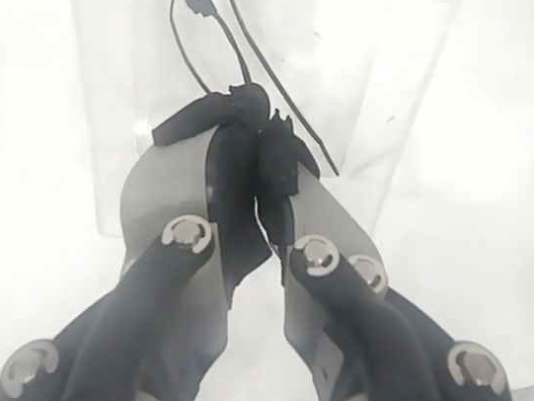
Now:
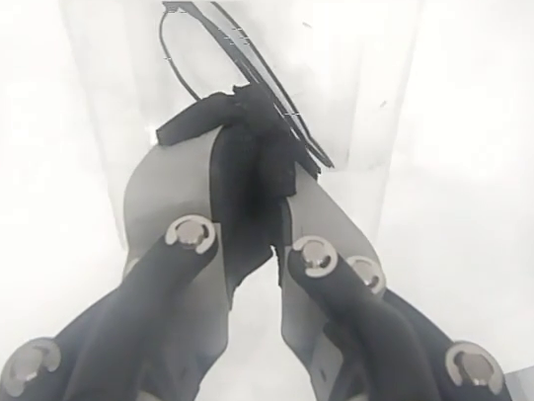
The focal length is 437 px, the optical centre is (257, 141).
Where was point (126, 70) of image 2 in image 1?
[128, 68]
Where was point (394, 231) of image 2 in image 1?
[390, 246]
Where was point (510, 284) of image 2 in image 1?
[503, 306]
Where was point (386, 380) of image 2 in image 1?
on the gripper
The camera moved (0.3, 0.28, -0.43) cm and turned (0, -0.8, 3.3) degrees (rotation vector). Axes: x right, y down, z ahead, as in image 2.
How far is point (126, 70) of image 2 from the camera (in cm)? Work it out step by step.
In image 1: (128, 68)
Lens distortion: small
Without the rotation = (128, 68) rotated by (0, 0.8, -3.3) degrees = (131, 76)
Disparity in y = 76 - 70 = 6 px, too small to triangulate
Depth ≈ 17.0 cm
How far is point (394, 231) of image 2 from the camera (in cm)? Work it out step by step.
In image 1: (390, 246)
Lens distortion: small
Without the rotation = (390, 246) rotated by (0, 0.8, -3.3) degrees = (403, 238)
Disparity in x = 403 - 394 = 9 px, too small to triangulate
Depth ≈ 21.6 cm
